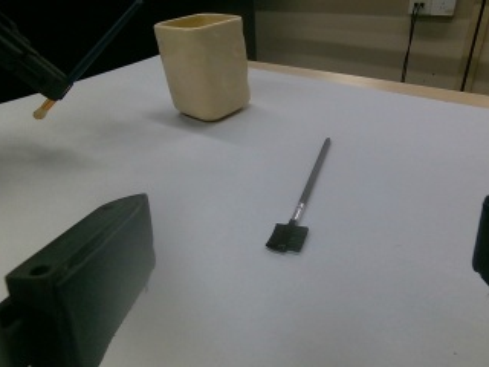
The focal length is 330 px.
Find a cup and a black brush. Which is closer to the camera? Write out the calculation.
Cup: at (200, 38), depth ≈ 35.2 cm
Black brush: at (286, 240), depth ≈ 23.5 cm
Compare the depths: 23.5 < 35.2
Closer: black brush
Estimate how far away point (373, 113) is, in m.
0.403
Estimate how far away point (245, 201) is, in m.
0.280
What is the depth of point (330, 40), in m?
1.539
